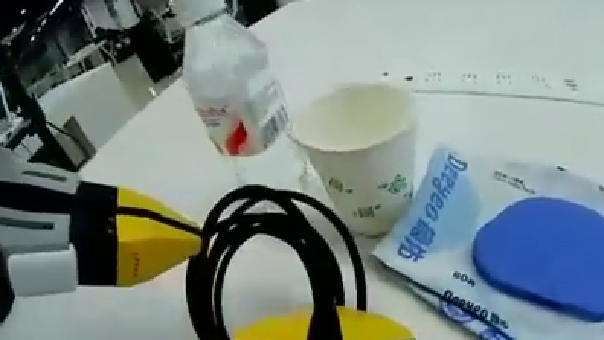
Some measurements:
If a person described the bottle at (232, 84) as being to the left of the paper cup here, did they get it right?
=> Yes.
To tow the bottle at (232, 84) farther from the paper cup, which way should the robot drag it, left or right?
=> Left.
